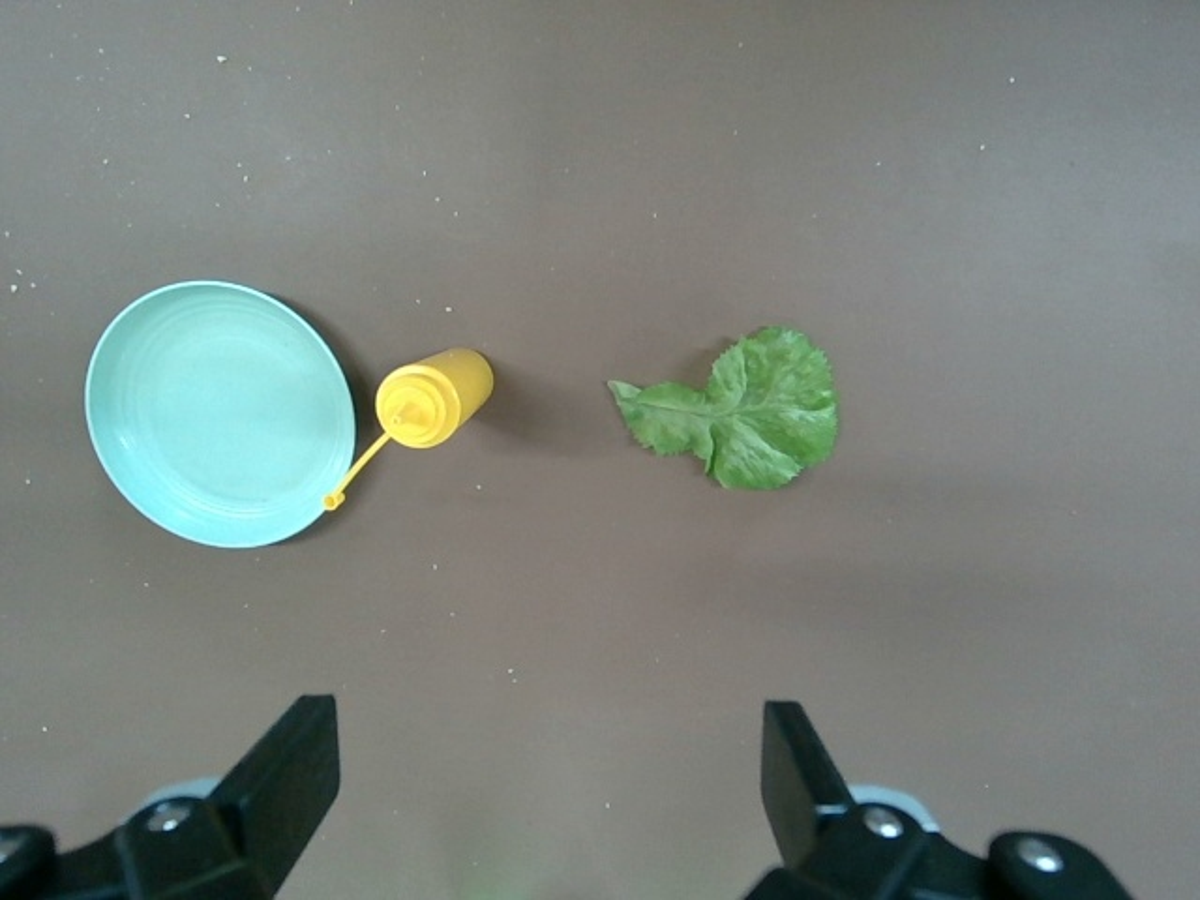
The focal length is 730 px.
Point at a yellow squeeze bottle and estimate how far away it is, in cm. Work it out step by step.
Location: (426, 398)
Edge pixels: (377, 389), (413, 446)
Size in the image = sqrt((413 - 377)**2 + (446 - 389)**2) = 67 px
True size ~ 3.7 cm
Depth = focal length * true size / size in the image = 730 * 3.7 / 67 = 40.3 cm
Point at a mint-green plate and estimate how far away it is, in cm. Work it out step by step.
Location: (218, 404)
Edge pixels: (99, 344), (336, 481)
Size in the image = sqrt((336 - 99)**2 + (481 - 344)**2) = 274 px
True size ~ 19.2 cm
Depth = focal length * true size / size in the image = 730 * 19.2 / 274 = 51.2 cm
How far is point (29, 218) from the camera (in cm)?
52.1
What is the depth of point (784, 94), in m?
0.495
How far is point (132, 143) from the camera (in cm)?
50.9
